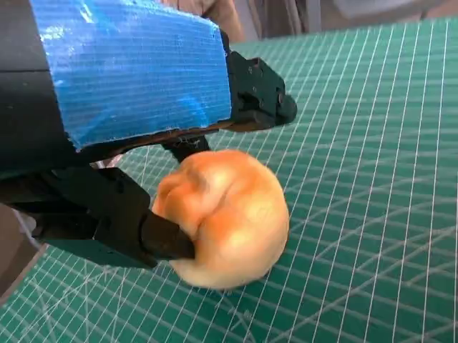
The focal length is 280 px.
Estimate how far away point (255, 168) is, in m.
0.135
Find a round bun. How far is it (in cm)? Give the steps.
Pixel: (225, 198)
Endpoints: (201, 152), (245, 283)
Size in pixels = sqrt((245 - 201)^2 + (283 - 152)^2) = 138 px
True size: about 6.7 cm
Depth = focal length * true size / size in pixels = 280 * 6.7 / 138 = 13.6 cm
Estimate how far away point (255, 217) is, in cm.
12.3
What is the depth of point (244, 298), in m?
0.143
